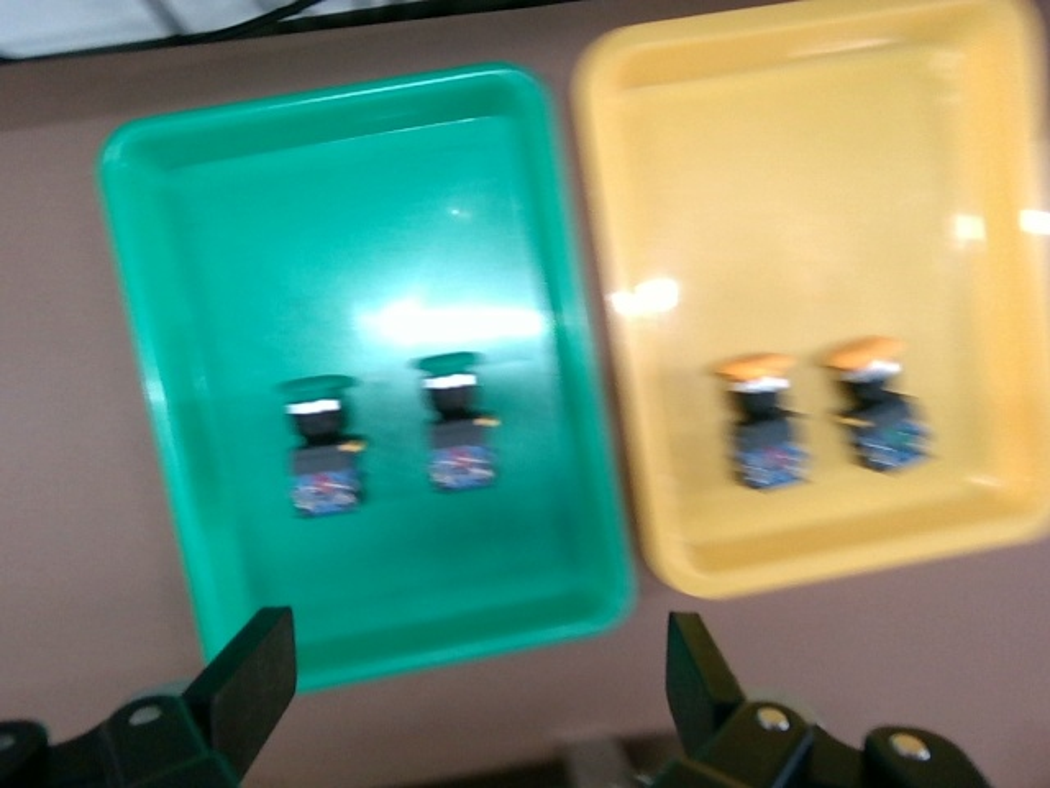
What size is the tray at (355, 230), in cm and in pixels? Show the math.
Real size ≈ 33.2 cm
Opposite edges: (316, 92), (422, 667)
Apparent size = √((422 − 316)² + (667 − 92)²) = 585 px
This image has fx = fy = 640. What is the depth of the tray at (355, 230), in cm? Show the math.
Depth = focal length × real size ÷ apparent size = 640 × 33.2 ÷ 585 = 36.3 cm
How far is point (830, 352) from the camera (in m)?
0.399
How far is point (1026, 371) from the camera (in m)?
0.394
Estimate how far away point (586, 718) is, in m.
0.403
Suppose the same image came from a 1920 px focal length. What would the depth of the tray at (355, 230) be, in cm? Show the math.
Depth = focal length × real size ÷ apparent size = 1920 × 33.2 ÷ 585 = 109.0 cm
